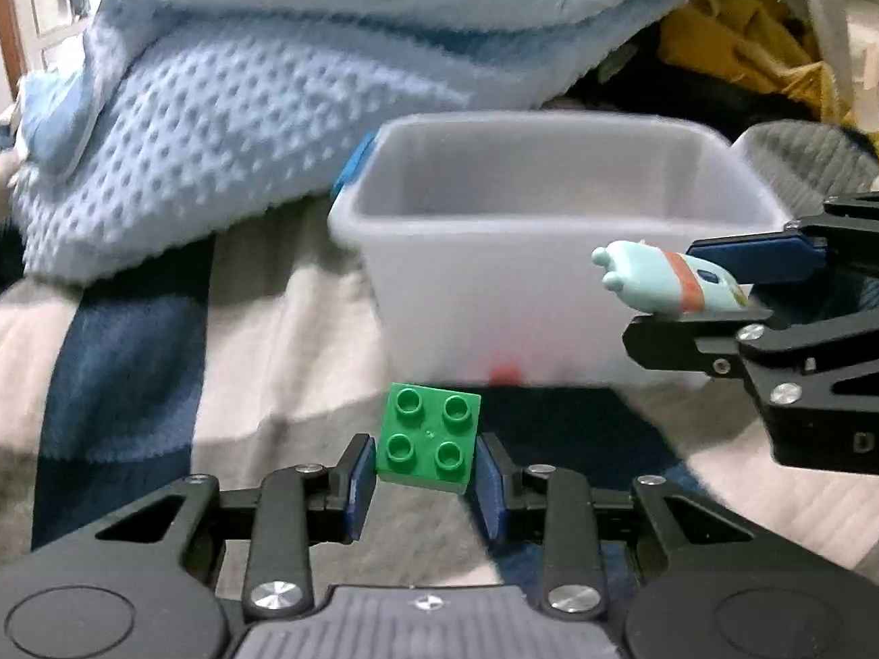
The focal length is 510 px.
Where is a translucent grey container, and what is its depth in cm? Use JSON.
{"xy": [559, 231], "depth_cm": 24.5}
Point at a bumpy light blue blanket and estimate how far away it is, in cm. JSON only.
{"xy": [206, 121], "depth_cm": 35.4}
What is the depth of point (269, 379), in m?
0.35
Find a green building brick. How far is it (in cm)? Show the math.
Position in the image: (428, 437)
Edges: (420, 487), (435, 388)
Size in the image = sqrt((435 - 420)^2 + (487 - 388)^2) = 100 px
True size ≈ 3.2 cm
Distance = focal length * true size / size in the image = 510 * 3.2 / 100 = 16.3 cm
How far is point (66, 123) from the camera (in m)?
0.32
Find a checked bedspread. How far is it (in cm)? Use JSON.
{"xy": [107, 364], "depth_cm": 32.6}
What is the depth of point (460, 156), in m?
0.40
